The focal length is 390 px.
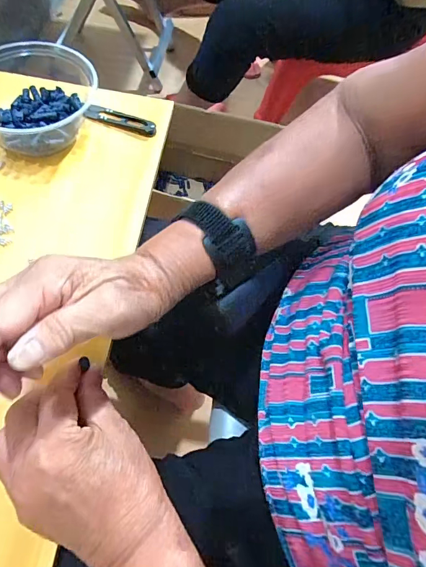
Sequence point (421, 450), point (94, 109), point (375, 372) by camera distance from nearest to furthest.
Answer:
point (421, 450) → point (375, 372) → point (94, 109)

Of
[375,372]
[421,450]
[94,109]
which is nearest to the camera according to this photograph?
[421,450]

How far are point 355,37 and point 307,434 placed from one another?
0.878 metres

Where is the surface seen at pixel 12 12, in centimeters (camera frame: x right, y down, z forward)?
(-55.5, -75.4, 92.4)

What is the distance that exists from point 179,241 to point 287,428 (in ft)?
0.474

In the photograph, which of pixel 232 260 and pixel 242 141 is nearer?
pixel 232 260

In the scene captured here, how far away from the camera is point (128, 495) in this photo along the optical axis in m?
0.238

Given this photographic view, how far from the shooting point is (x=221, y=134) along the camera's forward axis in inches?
33.57

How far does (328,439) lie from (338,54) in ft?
2.918

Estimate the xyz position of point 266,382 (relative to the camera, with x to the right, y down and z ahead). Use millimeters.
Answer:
(39, 74, 322)

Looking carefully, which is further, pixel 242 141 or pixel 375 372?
pixel 242 141

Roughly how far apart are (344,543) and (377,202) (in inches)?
7.42

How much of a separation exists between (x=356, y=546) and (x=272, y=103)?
3.377ft

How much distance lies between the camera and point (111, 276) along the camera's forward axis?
219mm

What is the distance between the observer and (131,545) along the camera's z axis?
0.758ft

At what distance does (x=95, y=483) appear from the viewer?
0.757 ft

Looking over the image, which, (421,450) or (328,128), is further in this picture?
(328,128)

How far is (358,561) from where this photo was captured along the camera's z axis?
0.760 ft

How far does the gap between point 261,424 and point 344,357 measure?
9.8cm

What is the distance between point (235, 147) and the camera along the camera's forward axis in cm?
87.7

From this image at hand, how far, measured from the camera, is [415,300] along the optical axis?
198 millimetres

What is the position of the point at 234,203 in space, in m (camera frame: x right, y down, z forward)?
(0.014, -0.060, 0.275)

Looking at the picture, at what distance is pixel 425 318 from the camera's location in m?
0.194
